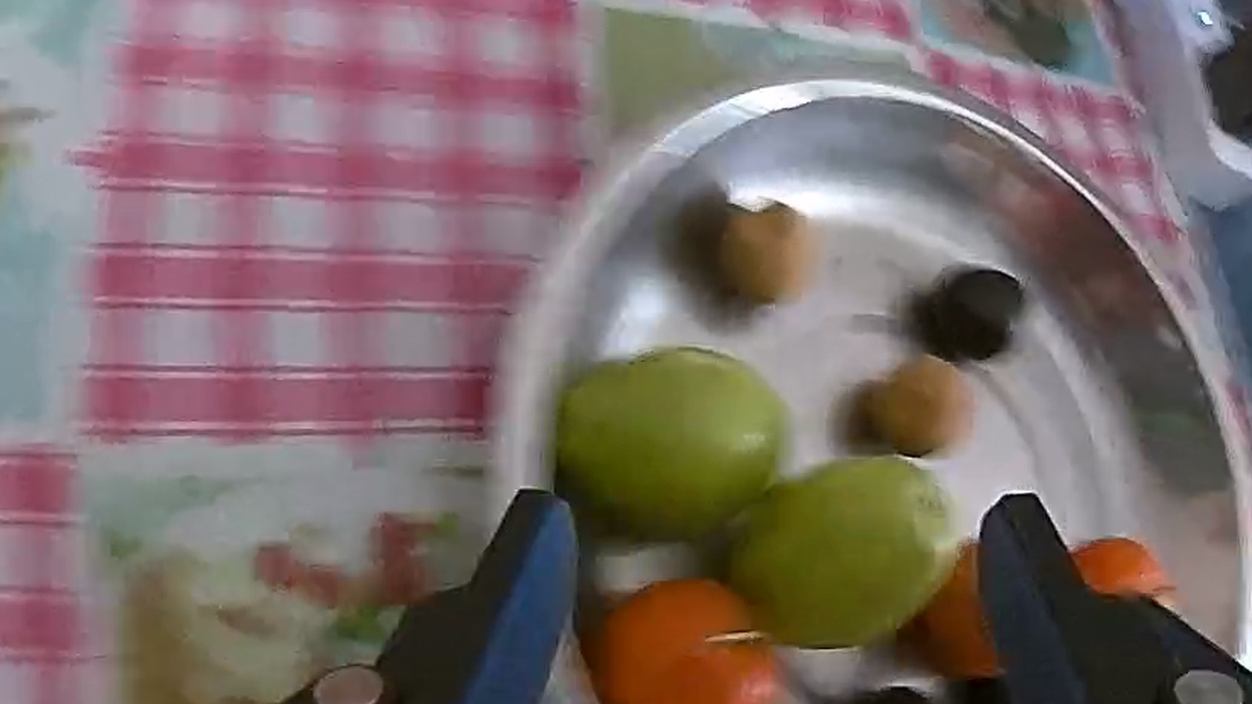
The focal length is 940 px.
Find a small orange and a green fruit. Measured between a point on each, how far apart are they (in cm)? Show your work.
Small orange: at (687, 680), depth ≈ 16.2 cm
Green fruit: at (847, 549), depth ≈ 17.3 cm
Difference across the image ≈ 3.8 cm
Depth difference = 17.3 − 16.2 = 1.1 cm
Distance = √(difference across the image² + depth difference²) = √(3.8² + 1.1²) = 4.0 cm
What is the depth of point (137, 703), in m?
0.133
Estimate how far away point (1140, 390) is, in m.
0.288
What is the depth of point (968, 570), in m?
0.214
